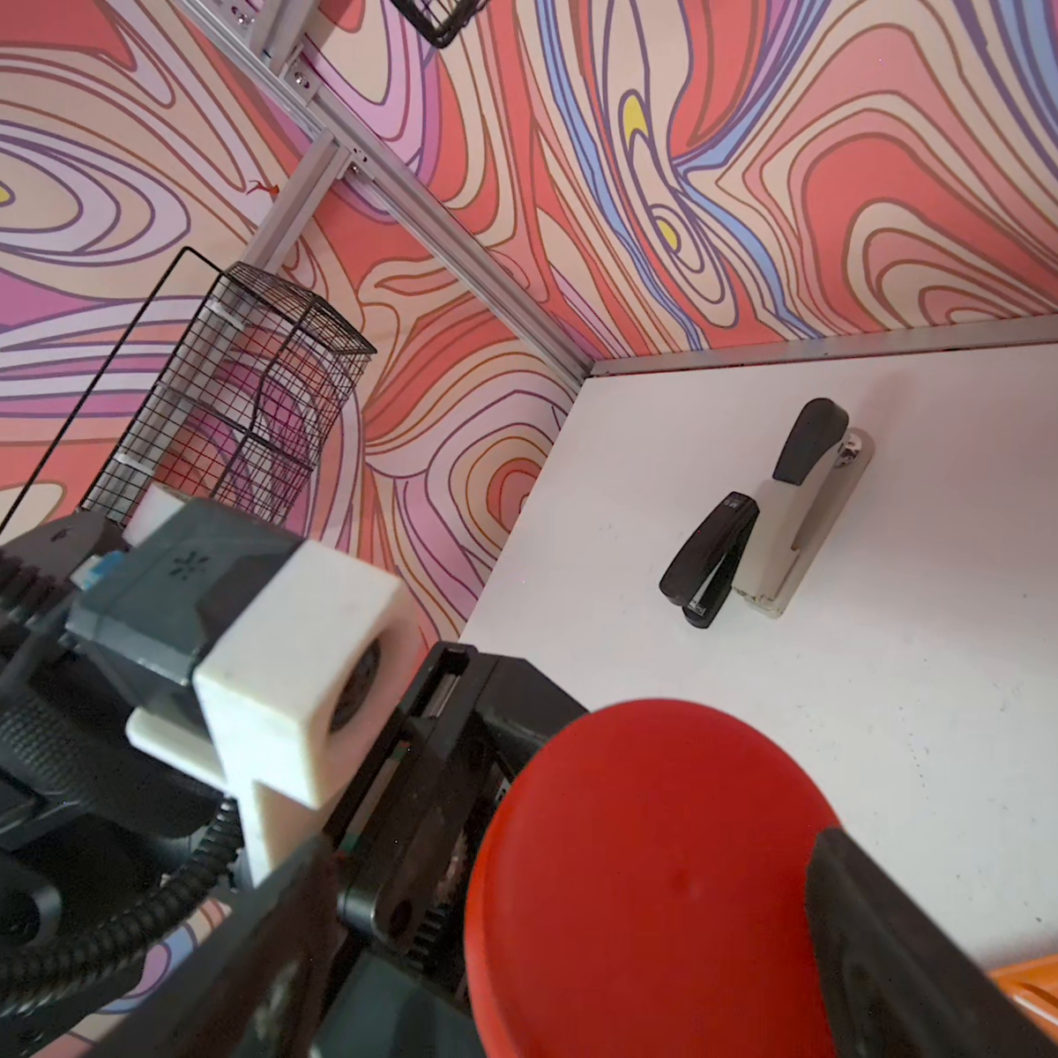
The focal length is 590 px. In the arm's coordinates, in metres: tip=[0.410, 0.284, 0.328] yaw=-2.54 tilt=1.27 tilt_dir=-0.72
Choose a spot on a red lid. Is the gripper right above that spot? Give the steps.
Red lid: pixel (637, 938)
Spot straight below the gripper: (1001, 1010)
Offset right in the picture: about 0.010 m, ignoring height (the point only appears left of the landing spot because of the viewpoint)
Offset up in the picture: about -0.010 m, ignoring height (the point only appears above the landing spot because of the viewpoint)
Picture right, in the arm's axes = (cos(yaw), sin(yaw)) = (cos(-2.54), sin(-2.54)) = (-0.824, -0.566)
Picture up, in the arm's axes = (-sin(yaw), cos(yaw)) = (0.566, -0.824)
Move = offset right * picture right + offset up * picture up = 0.010 * (-0.824, -0.566) + (-0.010) * (0.566, -0.824) = (-0.014, 0.003) m
Target = tip + move = (0.410, 0.284) + (-0.014, 0.003) = (0.396, 0.287) m
Distance to move = sqrt((-0.014)^2 + 0.003^2) = 0.014 m
Lined up (within 0.02 m)? 0.014 < 0.02, so yes
